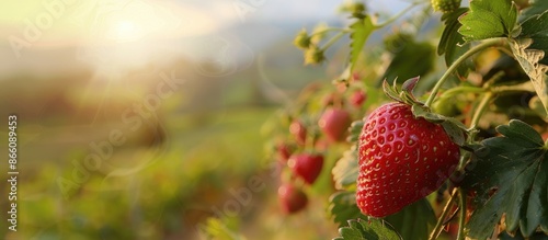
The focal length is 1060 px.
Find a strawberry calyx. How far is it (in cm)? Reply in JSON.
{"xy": [425, 111], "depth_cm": 36.3}
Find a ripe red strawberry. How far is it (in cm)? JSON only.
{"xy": [400, 160], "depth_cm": 37.4}
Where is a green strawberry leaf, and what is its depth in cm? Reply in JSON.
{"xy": [358, 38], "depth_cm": 46.1}
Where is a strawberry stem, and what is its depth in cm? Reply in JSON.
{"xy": [458, 64], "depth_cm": 36.7}
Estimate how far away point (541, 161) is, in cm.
36.3
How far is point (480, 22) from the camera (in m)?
0.360
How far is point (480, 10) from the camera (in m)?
0.359
